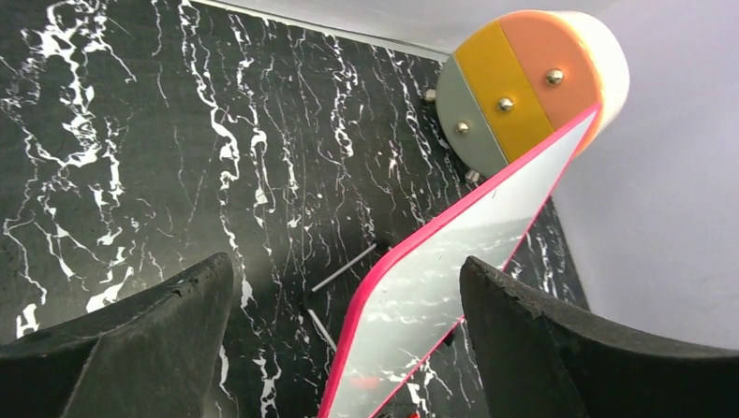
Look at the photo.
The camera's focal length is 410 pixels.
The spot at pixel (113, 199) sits 35.8 centimetres from the camera.
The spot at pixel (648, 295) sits 79.3 centimetres from the camera.
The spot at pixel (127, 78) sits 39.9 centimetres from the camera.
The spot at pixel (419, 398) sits 50.5 centimetres from the camera.
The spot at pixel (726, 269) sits 70.8 centimetres from the camera.
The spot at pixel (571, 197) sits 88.8 centimetres from the camera.
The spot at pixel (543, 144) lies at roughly 33.0 centimetres from the camera.
